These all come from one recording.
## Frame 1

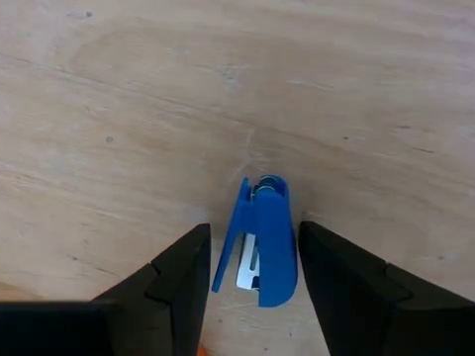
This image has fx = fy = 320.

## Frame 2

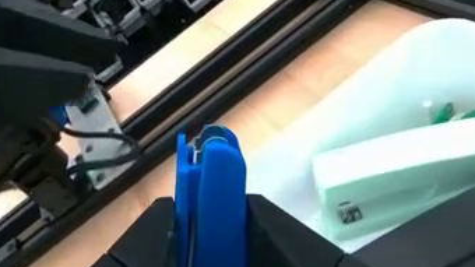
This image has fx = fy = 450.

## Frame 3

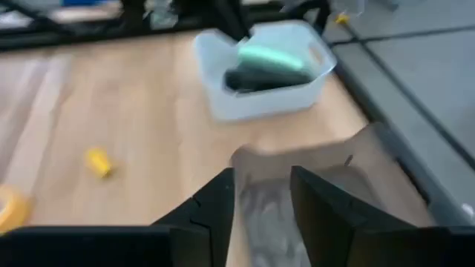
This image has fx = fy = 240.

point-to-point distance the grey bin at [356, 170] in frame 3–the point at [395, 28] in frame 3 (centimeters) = 251.3
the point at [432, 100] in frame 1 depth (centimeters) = 8.8
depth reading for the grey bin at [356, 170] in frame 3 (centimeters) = 32.9
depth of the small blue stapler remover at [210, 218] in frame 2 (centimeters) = 9.1
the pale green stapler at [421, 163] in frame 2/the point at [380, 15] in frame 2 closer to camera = pale green stapler at [421, 163] in frame 2
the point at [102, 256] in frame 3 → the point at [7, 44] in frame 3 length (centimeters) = 65.3
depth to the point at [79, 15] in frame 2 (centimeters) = 182.9
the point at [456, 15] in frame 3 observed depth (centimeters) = 236.4
